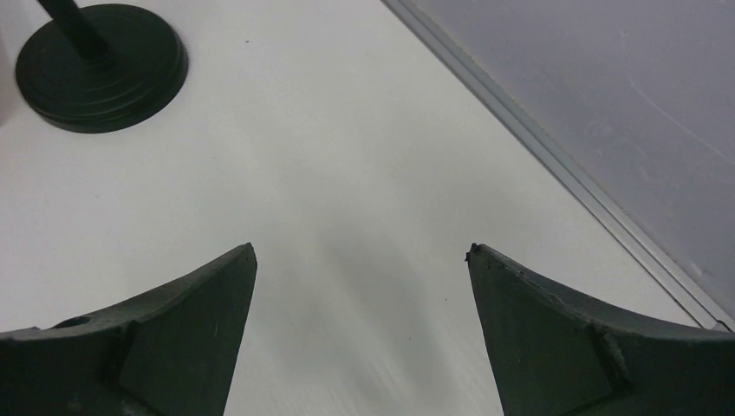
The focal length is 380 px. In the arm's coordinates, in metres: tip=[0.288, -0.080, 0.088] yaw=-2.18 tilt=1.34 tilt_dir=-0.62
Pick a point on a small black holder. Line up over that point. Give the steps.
Small black holder: pixel (103, 62)
Spot straight below the gripper: (357, 295)
Error right in the picture ~ -0.180 m
Error up in the picture ~ 0.155 m
Picture right, in the arm's axes = (cos(yaw), sin(yaw)) = (cos(-2.18), sin(-2.18)) = (-0.572, -0.820)
Picture up, in the arm's axes = (-sin(yaw), cos(yaw)) = (0.820, -0.572)
Move = error right * picture right + error up * picture up = -0.180 * (-0.572, -0.820) + 0.155 * (0.820, -0.572) = (0.230, 0.059) m
Target = tip + move = (0.288, -0.080) + (0.230, 0.059) = (0.518, -0.021) m
Length of the move = sqrt(0.230**2 + 0.059**2) = 0.237 m
Lined up already (within 0.02 m)? 0.237 >= 0.02, so no
